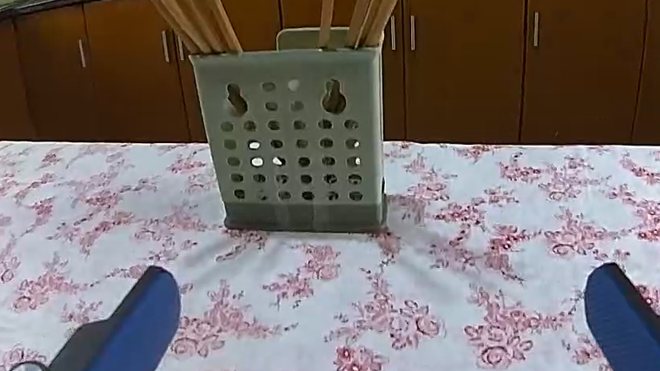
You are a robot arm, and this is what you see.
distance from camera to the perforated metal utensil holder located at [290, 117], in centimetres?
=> Roughly 33.1 centimetres.
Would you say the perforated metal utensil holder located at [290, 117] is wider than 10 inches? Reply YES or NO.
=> NO.
